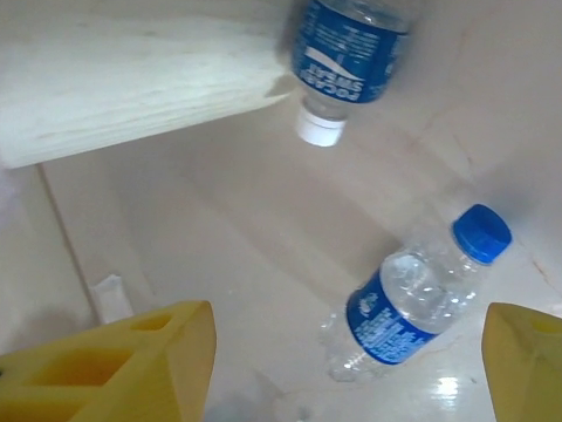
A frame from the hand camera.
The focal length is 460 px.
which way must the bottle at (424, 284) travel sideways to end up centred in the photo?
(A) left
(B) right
A
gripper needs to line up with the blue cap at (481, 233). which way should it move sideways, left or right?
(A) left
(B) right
B
